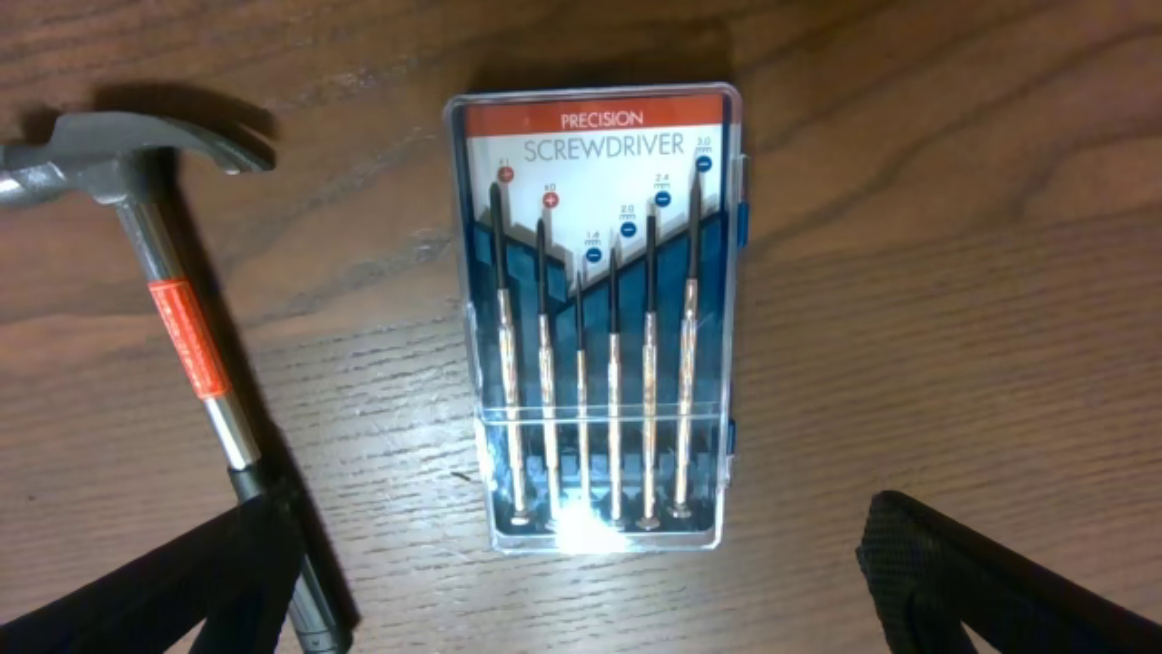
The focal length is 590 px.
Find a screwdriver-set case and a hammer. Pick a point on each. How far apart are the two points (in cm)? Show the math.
Screwdriver-set case: pixel (603, 169), depth: about 15.1 cm
Hammer: pixel (95, 160), depth: about 14.2 cm
Difference in the image plane: about 12.4 cm
Depth difference = 15.1 - 14.2 = 0.9 cm
Straight-line distance = sqrt(difference in the image plane^2 + depth difference^2) = sqrt(12.4^2 + 0.9^2) = 12.4 cm
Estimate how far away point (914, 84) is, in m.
0.147
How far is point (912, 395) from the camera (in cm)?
17.5
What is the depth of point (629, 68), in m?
0.147
